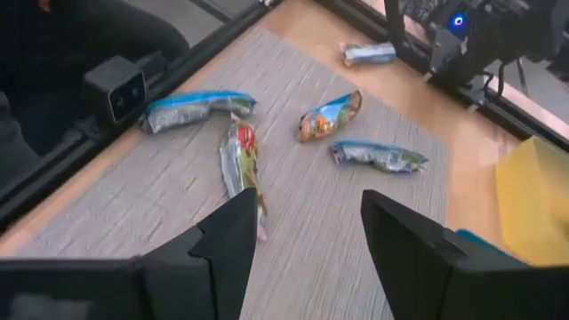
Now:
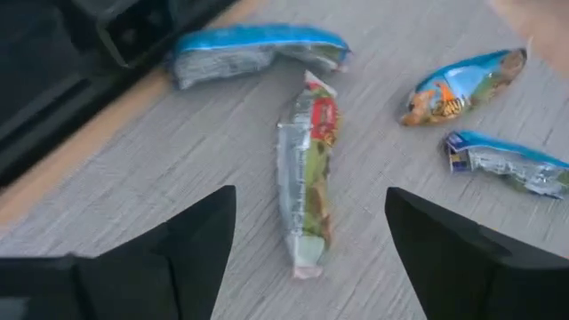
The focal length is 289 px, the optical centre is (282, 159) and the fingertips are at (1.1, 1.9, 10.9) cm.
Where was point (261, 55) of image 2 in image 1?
[202, 107]
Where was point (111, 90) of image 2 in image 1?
[104, 141]
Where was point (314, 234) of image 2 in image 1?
[257, 206]
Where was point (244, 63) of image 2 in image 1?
[192, 112]
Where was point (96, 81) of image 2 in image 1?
[93, 136]
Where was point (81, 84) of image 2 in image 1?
[82, 140]
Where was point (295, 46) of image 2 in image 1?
[221, 100]
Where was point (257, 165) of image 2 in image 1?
[209, 175]
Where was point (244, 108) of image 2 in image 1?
[195, 142]
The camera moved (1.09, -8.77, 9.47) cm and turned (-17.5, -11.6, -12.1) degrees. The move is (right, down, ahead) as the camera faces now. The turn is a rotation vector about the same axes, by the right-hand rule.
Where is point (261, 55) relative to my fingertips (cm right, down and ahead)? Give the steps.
Same point in image 1: (202, 107)
Lens distortion: small
With the camera's turn undone = (202, 107) rotated by (17.5, 11.6, 12.1) degrees = (280, 0)
Parallax in y = 0 - 55 = -55 px
Pixels from centre = 0 - 159 = -159 px
Depth = (focal length * move down - pixels from centre * move ahead) / parallax = (289 * (-8.77) - (-159) * 9.47) / (-55) = (-2534.53 - (-1505.73)) / (-55) = -1028.8 / (-55) = 18.7 cm
Right of the camera = (x - centre x) * depth / focal length = (261 - 282) * 18.7 / 289 = -1.4 cm
Down from the camera = (y - centre y) * depth / focal length = (55 - 159) * 18.7 / 289 = -6.7 cm
From the fingertips = (right, down, depth) - fingertips = (-1.4, -6.7, 18.7) - (1.1, 1.9, 10.9) = (-2.5, -8.6, 7.8) cm
Between the fingers? no
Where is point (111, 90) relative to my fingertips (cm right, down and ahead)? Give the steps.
Same point in image 1: (104, 141)
Lens distortion: small
With the camera's turn undone = (104, 141) rotated by (17.5, 11.6, 12.1) degrees = (182, 23)
Parallax in x = 182 - 111 = 71 px
Pixels from centre = 182 - 282 = -100 px
Depth = (focal length * move right - pixels from centre * move ahead) / parallax = (289 * 1.09 - (-100) * 9.47) / 71 = (315.01 - (-947)) / 71 = 1262.01 / 71 = 17.8 cm
Right of the camera = (x - centre x) * depth / focal length = (111 - 282) * 17.8 / 289 = -10.5 cm
Down from the camera = (y - centre y) * depth / focal length = (90 - 159) * 17.8 / 289 = -4.2 cm
From the fingertips = (right, down, depth) - fingertips = (-10.5, -4.2, 17.8) - (1.1, 1.9, 10.9) = (-11.6, -6.1, 6.9) cm
Between the fingers? no
